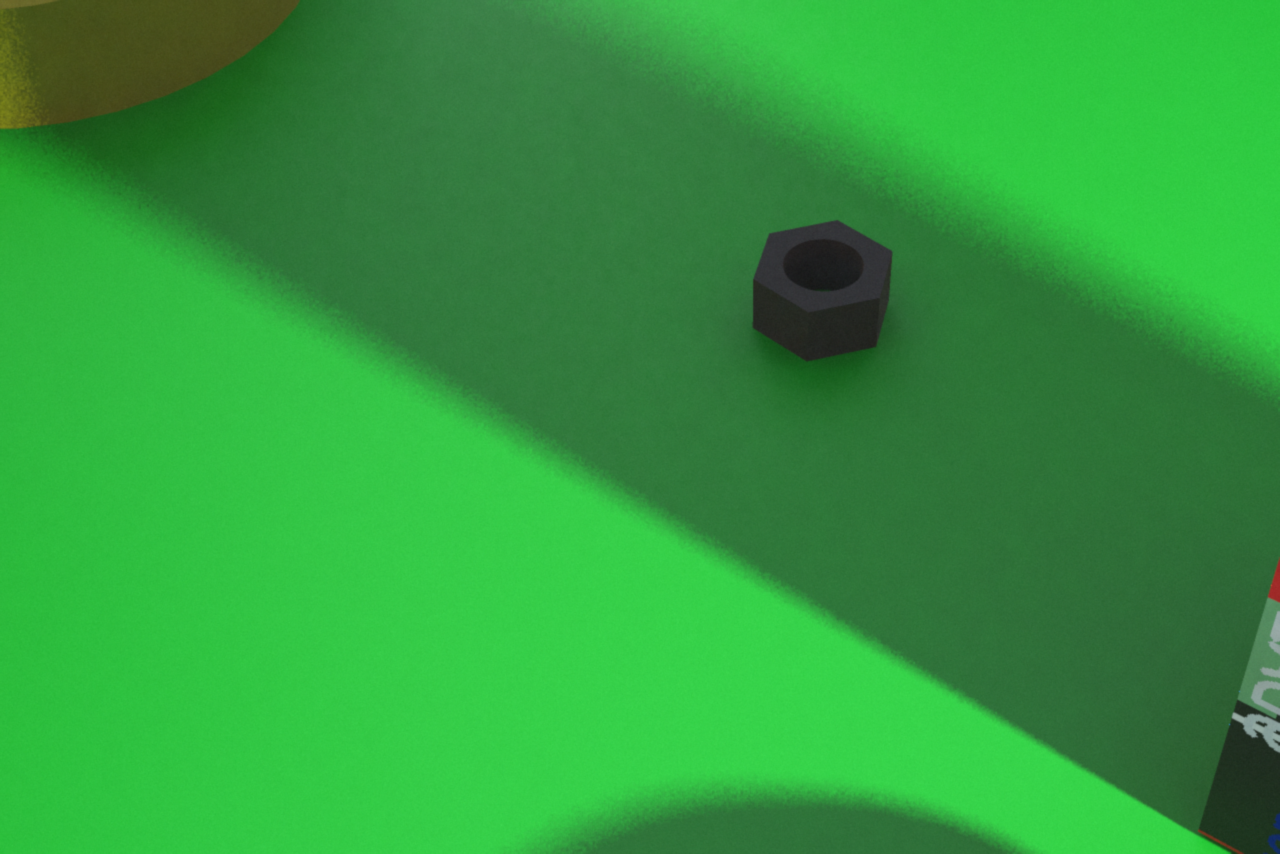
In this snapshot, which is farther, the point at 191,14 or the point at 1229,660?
the point at 191,14

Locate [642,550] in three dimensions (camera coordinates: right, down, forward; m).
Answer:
(0.000, 0.017, 0.269)

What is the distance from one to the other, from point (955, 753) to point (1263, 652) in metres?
0.048

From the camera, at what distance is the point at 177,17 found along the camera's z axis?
34.3 centimetres

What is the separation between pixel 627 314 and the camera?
0.304 meters

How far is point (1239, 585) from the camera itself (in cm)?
26.1

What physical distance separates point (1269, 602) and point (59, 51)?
0.228 meters

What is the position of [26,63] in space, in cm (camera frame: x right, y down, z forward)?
(-10.6, -6.3, 33.6)

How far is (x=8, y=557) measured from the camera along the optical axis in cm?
27.2

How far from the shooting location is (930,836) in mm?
235

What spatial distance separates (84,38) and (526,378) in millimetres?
107

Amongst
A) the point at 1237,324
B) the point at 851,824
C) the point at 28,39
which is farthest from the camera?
the point at 28,39

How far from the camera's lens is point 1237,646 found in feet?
0.834

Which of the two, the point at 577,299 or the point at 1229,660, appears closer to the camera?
the point at 1229,660

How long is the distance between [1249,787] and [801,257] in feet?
0.370

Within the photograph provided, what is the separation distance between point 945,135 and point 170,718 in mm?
165

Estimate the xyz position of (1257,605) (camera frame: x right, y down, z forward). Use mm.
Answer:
(82, 24, 259)

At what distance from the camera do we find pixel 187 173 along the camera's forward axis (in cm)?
33.4

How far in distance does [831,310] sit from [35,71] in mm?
148

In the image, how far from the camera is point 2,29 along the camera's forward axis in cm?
33.1

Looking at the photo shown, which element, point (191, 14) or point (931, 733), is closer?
point (931, 733)

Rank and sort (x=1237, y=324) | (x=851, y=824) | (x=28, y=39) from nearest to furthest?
(x=851, y=824), (x=1237, y=324), (x=28, y=39)

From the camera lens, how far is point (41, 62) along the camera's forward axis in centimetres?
33.6
